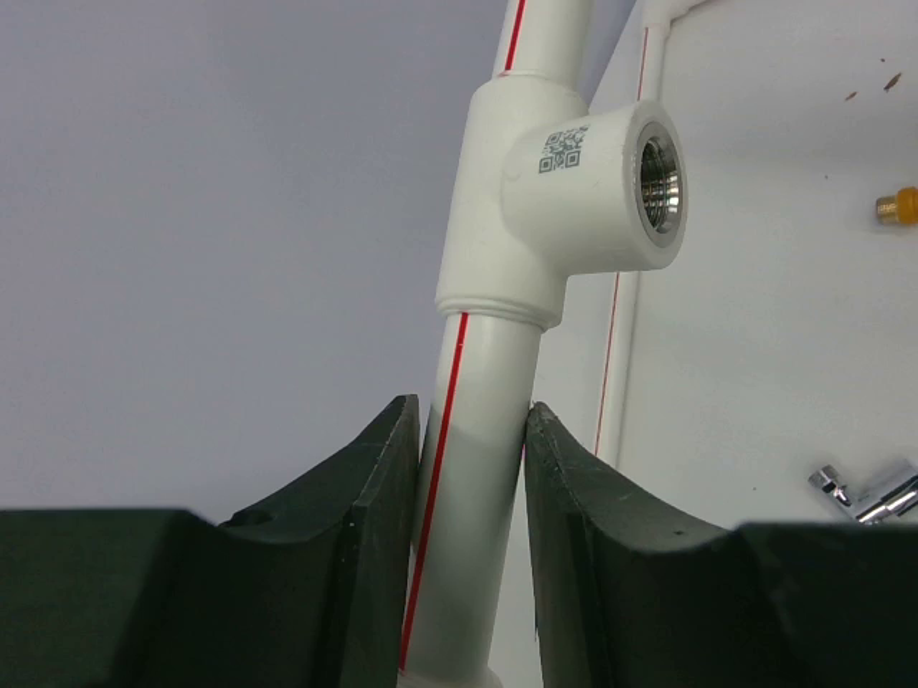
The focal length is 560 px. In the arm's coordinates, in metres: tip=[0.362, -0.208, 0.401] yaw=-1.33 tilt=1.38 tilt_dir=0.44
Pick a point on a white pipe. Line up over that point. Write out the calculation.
White pipe: at (610, 422)
Where the gripper would land: (859, 529)
Offset right in the image ≈ -0.174 m
Offset up in the image ≈ 0.111 m
Image right, in the arm's axes = (cos(yaw), sin(yaw)) = (cos(-1.33), sin(-1.33)) = (0.238, -0.971)
Image up, in the arm's axes = (-sin(yaw), cos(yaw)) = (0.971, 0.238)
Move = offset right × image right + offset up × image up = -0.174 × (0.238, -0.971) + 0.111 × (0.971, 0.238) = (0.066, 0.195) m
Goal = tip + move = (0.362, -0.208) + (0.066, 0.195) = (0.428, -0.013) m
Length of the move = √(0.066² + 0.195²) = 0.206 m
Lined up before moving (within 0.02 m)? 0.206 ≥ 0.02, so no
